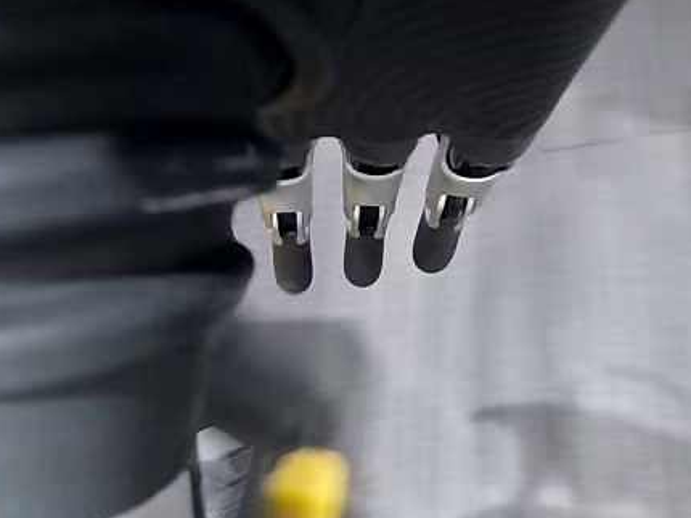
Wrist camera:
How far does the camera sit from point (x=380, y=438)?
Maybe 55.3 cm.

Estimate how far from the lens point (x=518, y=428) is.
51.6 cm or so.

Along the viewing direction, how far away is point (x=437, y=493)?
I'd estimate 50.8 cm.

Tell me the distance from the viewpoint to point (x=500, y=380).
Approximately 54.3 cm.

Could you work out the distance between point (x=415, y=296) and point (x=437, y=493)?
About 23.6 cm, straight-line.

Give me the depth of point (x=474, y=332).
Close to 57.8 cm.

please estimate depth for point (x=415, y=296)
That's 62.5 cm.

